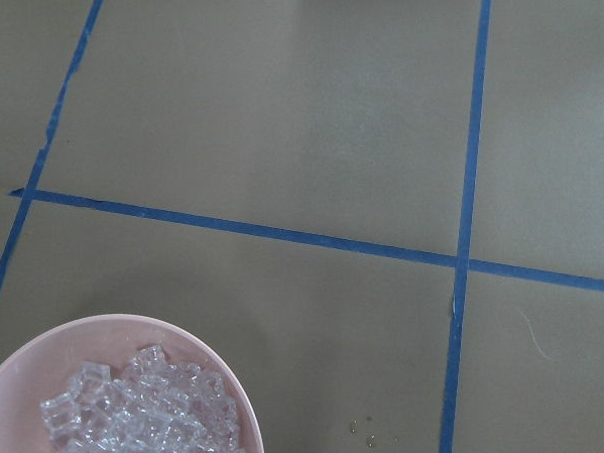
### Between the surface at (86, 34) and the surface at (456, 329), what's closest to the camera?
The surface at (456, 329)

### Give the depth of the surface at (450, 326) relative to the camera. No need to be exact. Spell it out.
Thirty-nine centimetres

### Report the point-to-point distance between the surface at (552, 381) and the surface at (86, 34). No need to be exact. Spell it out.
Fifty-five centimetres

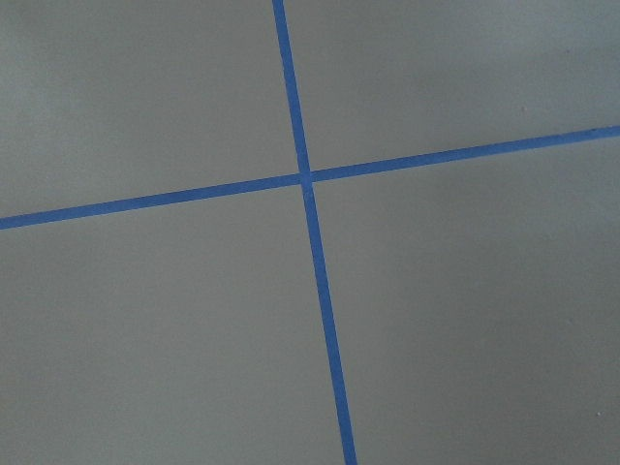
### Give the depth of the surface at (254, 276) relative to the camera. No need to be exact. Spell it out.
Thirty-nine centimetres

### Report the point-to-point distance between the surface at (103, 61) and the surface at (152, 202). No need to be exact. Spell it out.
Fourteen centimetres

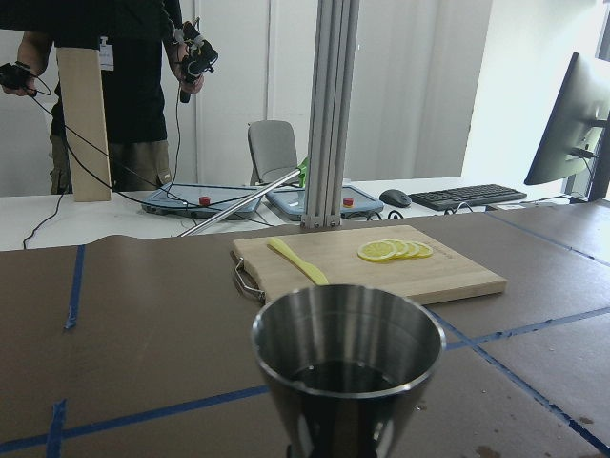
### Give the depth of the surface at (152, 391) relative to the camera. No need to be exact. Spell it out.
Thirty-nine centimetres

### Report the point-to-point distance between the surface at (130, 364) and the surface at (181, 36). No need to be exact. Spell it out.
One hundred four centimetres

